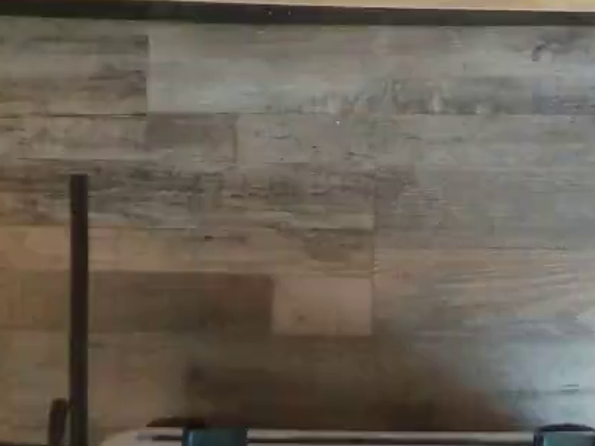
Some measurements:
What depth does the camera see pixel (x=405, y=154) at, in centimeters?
Pixel (x=405, y=154) sits about 94.3cm away.
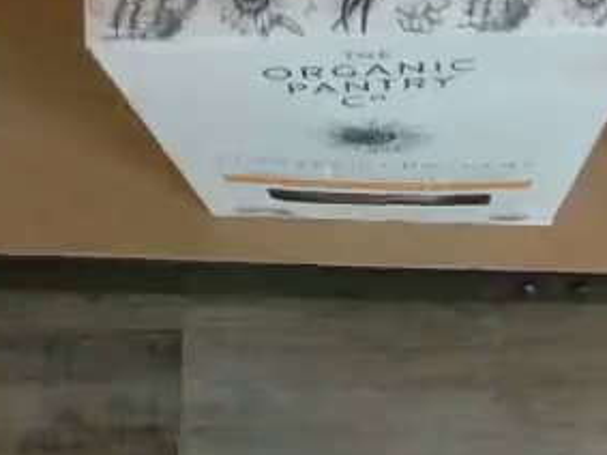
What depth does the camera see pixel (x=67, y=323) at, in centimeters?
Pixel (x=67, y=323) sits about 52.6cm away.
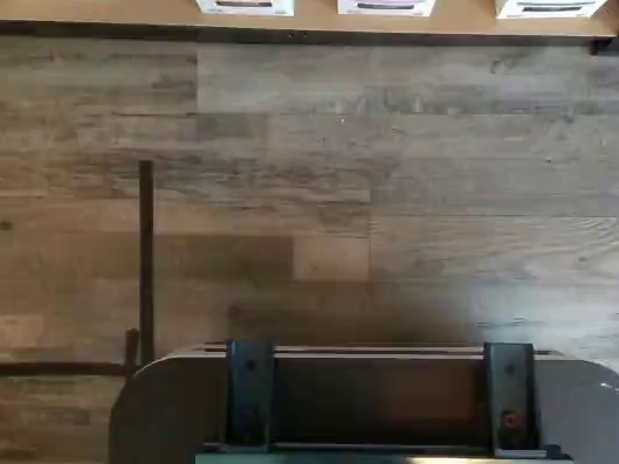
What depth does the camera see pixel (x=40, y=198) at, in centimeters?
Pixel (x=40, y=198) sits about 101.1cm away.
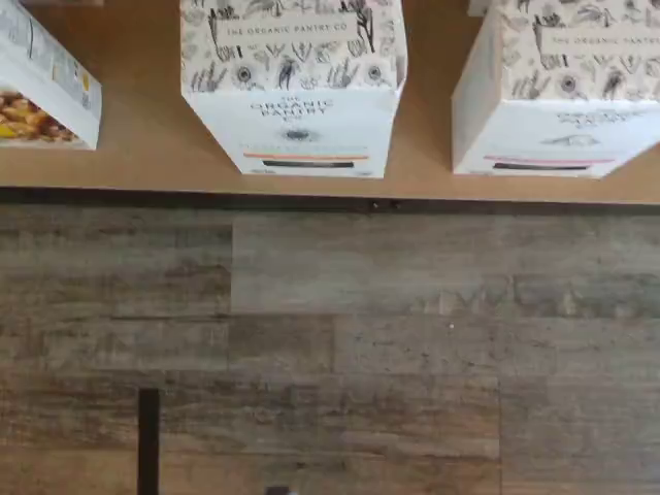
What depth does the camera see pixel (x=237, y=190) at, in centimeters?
Pixel (x=237, y=190) sits about 52.5cm away.
